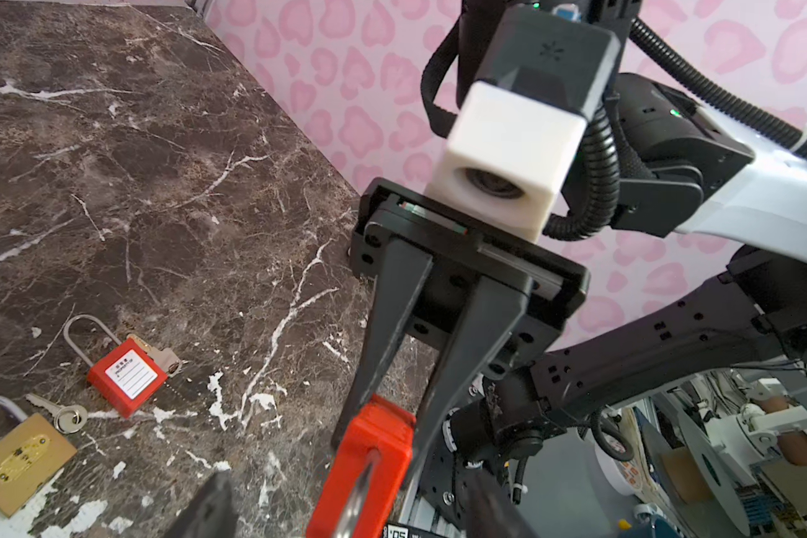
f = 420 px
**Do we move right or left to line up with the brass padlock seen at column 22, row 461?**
Left, no doubt.

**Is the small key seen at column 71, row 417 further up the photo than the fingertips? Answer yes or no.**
Yes.

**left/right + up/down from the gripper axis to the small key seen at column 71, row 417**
The gripper should go 204 mm left and 154 mm down.

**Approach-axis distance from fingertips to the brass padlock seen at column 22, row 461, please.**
Something like 128 mm.

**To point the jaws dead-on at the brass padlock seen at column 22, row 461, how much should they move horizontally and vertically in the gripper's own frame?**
You'd move 209 mm left and 146 mm down.

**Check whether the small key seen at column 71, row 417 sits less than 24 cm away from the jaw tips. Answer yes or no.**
No.

